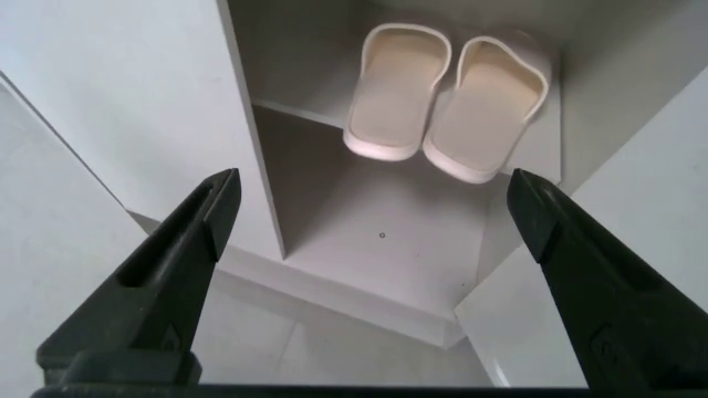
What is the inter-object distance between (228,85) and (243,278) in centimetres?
46.2

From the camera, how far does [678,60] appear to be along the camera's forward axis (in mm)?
188

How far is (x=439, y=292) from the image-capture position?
1.695ft

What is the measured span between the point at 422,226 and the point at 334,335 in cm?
24.7

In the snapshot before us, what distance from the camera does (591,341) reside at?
86 mm

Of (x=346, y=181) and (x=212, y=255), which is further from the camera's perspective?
(x=346, y=181)

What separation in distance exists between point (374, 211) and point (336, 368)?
0.887 ft

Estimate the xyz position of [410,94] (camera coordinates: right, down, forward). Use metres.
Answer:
(0.061, -0.108, 0.381)

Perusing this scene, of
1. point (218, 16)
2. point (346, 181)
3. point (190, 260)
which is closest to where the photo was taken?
point (190, 260)

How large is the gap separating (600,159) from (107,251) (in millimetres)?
768

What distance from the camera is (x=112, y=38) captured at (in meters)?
0.279

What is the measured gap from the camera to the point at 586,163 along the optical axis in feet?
0.831

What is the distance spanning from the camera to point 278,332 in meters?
0.624

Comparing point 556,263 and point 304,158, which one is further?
point 304,158

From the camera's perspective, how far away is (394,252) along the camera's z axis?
0.544 m

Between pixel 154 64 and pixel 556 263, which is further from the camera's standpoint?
pixel 154 64

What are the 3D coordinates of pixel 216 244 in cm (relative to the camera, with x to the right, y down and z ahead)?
(-4.1, 1.4, 10.7)

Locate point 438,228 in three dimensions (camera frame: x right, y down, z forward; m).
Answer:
(0.132, 0.048, 0.560)

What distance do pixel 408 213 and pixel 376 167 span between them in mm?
102

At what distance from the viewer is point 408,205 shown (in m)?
0.580

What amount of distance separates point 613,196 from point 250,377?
579 mm

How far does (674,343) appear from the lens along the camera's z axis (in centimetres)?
6.6

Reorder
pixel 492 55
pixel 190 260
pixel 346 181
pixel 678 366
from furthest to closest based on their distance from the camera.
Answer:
pixel 346 181, pixel 492 55, pixel 190 260, pixel 678 366
